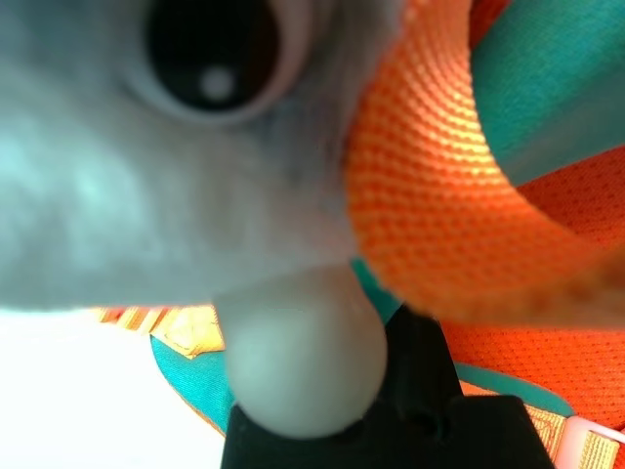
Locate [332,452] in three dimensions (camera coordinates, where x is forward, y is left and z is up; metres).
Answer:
(0.057, -0.004, -0.032)

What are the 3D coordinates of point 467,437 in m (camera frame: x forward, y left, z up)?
(0.060, -0.025, -0.032)

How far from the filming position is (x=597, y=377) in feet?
0.376

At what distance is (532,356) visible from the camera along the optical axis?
11.9 centimetres

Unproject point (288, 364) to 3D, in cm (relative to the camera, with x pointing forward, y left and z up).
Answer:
(5.9, 0.3, -2.0)

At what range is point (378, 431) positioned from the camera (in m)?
0.060

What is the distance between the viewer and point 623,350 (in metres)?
0.113

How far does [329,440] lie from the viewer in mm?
59

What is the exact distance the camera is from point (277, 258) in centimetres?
6.6

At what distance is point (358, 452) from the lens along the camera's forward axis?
0.186 ft

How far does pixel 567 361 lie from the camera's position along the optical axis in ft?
0.384

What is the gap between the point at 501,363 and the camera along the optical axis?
120mm
